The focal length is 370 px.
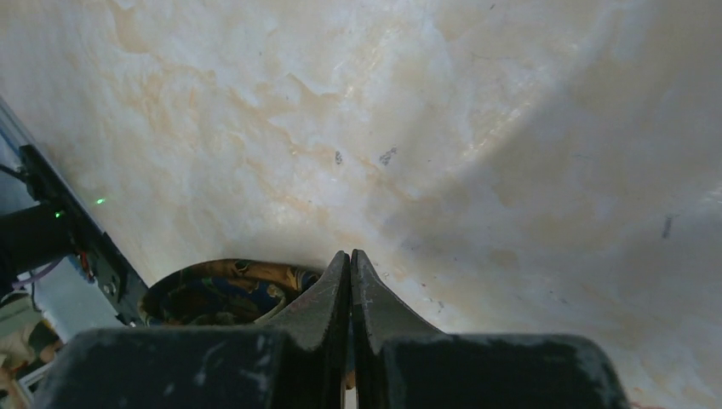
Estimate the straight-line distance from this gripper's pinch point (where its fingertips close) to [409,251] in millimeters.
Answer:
27

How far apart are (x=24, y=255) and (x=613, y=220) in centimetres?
49.0

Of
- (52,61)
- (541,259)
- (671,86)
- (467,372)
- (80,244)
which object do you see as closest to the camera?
(467,372)

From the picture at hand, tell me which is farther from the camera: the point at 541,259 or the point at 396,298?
the point at 541,259

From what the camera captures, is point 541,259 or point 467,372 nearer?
point 467,372

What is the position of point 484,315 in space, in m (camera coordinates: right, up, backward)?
(0.050, -0.044, -0.149)

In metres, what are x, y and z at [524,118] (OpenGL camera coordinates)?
(0.050, 0.027, -0.113)

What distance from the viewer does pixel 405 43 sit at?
0.12 metres

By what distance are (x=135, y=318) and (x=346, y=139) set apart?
0.38m

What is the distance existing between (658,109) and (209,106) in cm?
19.4

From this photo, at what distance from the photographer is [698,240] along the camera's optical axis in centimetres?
9.9

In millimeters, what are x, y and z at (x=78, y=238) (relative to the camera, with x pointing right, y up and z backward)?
(-309, -34, -398)

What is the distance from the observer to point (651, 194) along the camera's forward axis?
10.1 centimetres

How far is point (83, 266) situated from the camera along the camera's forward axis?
0.43 m

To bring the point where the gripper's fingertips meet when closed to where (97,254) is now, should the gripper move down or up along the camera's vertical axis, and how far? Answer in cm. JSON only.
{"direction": "down", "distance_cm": 3.1}

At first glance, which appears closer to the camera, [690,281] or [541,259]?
[690,281]

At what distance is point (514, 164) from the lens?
0.12 m

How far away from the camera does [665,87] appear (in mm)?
91

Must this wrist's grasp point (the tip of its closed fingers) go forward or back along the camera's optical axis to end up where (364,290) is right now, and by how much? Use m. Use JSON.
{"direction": "back", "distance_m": 0.050}

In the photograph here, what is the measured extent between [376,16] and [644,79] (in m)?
0.08

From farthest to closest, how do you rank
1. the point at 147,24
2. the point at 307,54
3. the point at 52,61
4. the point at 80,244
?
the point at 80,244
the point at 52,61
the point at 147,24
the point at 307,54

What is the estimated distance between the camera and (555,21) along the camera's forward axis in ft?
0.33

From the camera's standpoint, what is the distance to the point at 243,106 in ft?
0.60

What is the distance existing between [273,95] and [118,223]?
0.27 m

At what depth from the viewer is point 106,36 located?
235 millimetres

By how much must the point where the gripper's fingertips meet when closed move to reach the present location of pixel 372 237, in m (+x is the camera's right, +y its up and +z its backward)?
(0.009, 0.007, -0.019)

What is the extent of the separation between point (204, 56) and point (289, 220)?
0.10 meters
